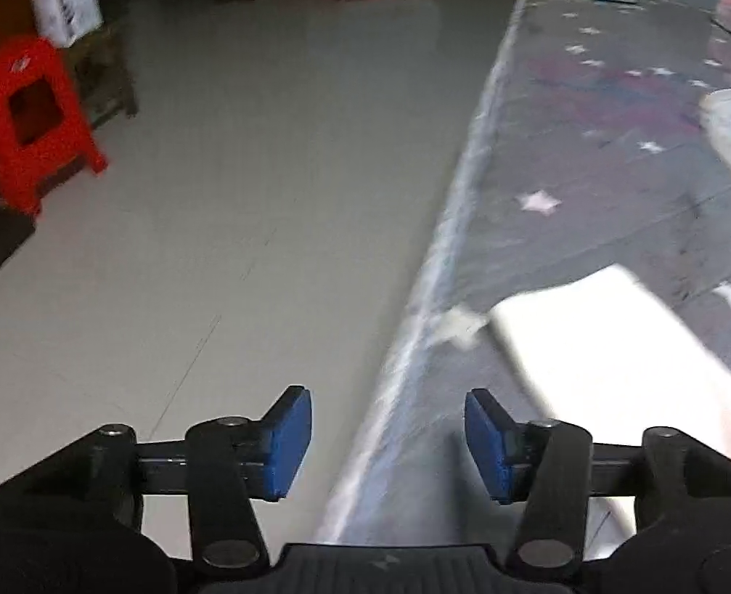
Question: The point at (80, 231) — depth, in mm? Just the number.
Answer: 1424

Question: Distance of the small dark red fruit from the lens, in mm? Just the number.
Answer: can't see any small dark red fruit

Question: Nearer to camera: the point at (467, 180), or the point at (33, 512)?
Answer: point at (33, 512)

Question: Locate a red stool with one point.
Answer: (29, 120)

